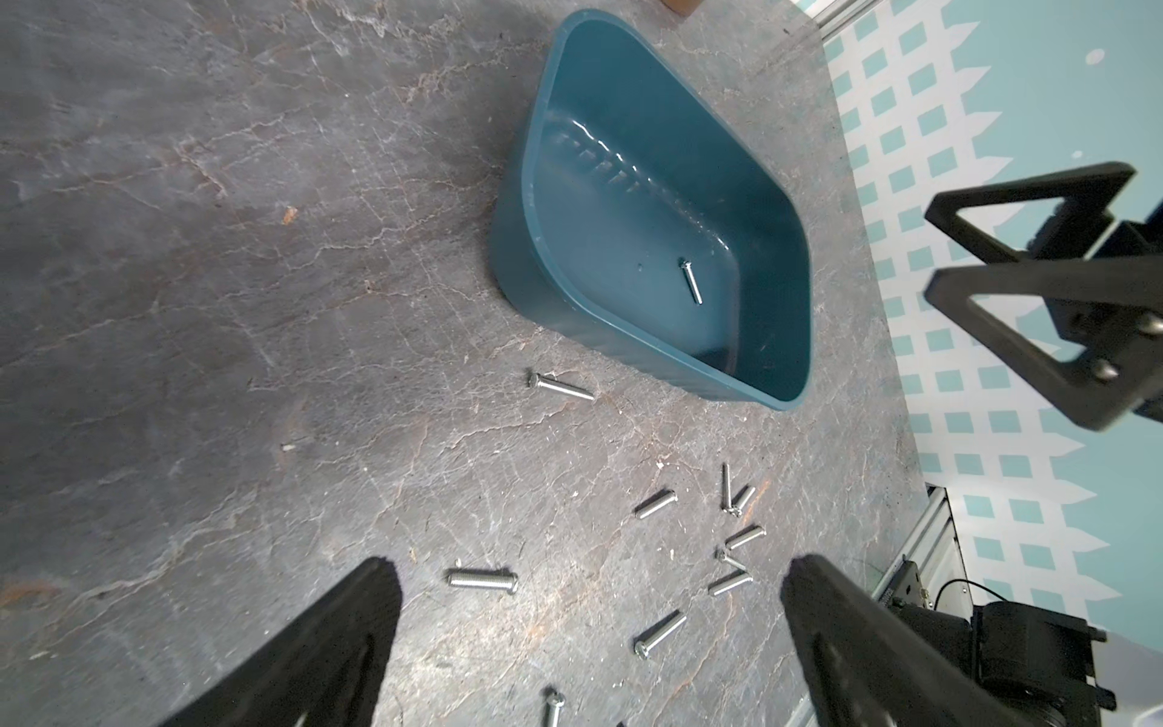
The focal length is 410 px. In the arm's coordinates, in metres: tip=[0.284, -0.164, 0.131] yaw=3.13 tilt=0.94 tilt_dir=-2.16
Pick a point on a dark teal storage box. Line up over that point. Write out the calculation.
Dark teal storage box: pixel (636, 188)
Going straight down, the gripper lands at: (434, 530)
Gap right in the image ≈ 0.121 m
Gap up in the image ≈ 0.212 m
Image right, in the arm's axes = (cos(yaw), sin(yaw)) = (cos(3.13), sin(3.13)) = (-1.000, 0.012)
Image up, in the arm's axes = (-sin(yaw), cos(yaw)) = (-0.012, -1.000)
Move = gap right × image right + gap up × image up = 0.121 × (-1.000, 0.012) + 0.212 × (-0.012, -1.000) = (-0.124, -0.211) m
Goal = tip + move = (0.284, -0.164) + (-0.124, -0.211) = (0.160, -0.375) m
Distance to move = √((-0.124)² + (-0.211)²) = 0.245 m
Already lined up (within 0.02 m)? 0.245 ≥ 0.02, so no
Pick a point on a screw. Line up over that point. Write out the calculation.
Screw: pixel (644, 644)
Going straight down, the gripper lands at: (434, 530)
Gap right in the image ≈ 0.126 m
Gap up in the image ≈ -0.067 m
Image right, in the arm's axes = (cos(yaw), sin(yaw)) = (cos(3.13), sin(3.13)) = (-1.000, 0.012)
Image up, in the arm's axes = (-sin(yaw), cos(yaw)) = (-0.012, -1.000)
Move = gap right × image right + gap up × image up = 0.126 × (-1.000, 0.012) + (-0.067) × (-0.012, -1.000) = (-0.125, 0.069) m
Goal = tip + move = (0.284, -0.164) + (-0.125, 0.069) = (0.159, -0.095) m
Distance to move = √((-0.125)² + 0.069²) = 0.143 m
Already lined up (within 0.02 m)? 0.143 ≥ 0.02, so no
